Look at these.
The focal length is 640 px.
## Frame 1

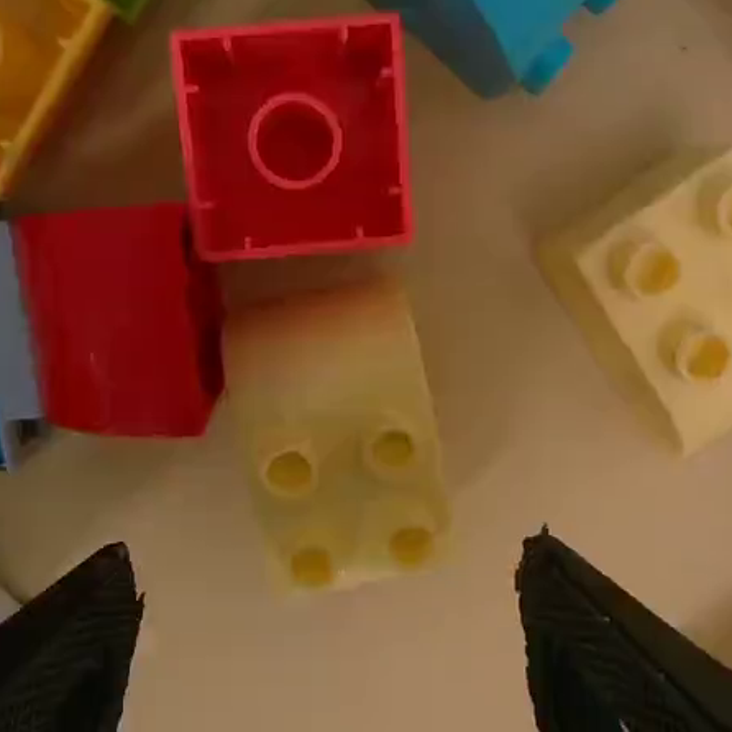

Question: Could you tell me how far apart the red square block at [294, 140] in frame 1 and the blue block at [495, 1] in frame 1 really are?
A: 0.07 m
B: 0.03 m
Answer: B

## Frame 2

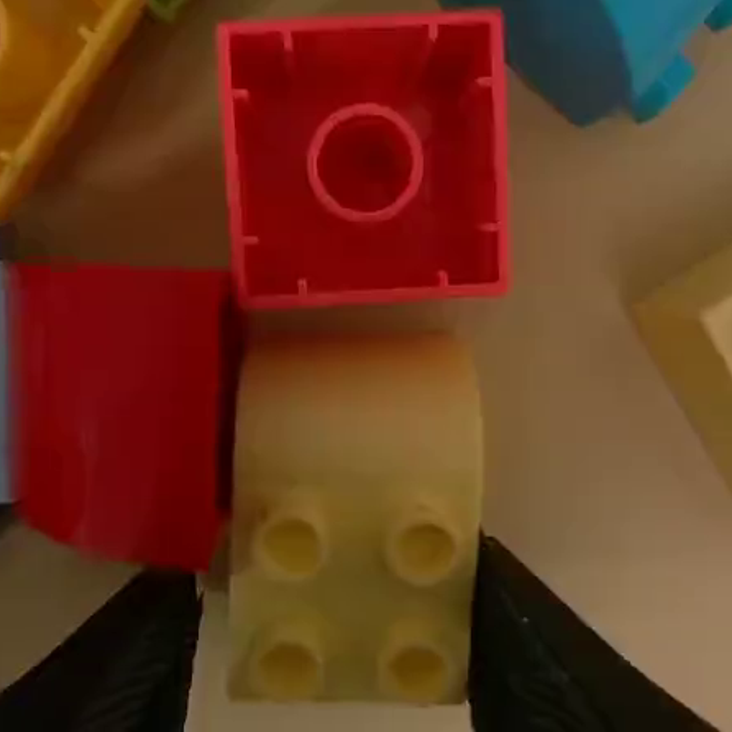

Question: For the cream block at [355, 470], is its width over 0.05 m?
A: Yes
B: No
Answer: B

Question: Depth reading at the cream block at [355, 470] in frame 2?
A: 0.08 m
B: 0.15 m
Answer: A

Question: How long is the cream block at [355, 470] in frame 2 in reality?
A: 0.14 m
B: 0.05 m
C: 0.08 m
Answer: B

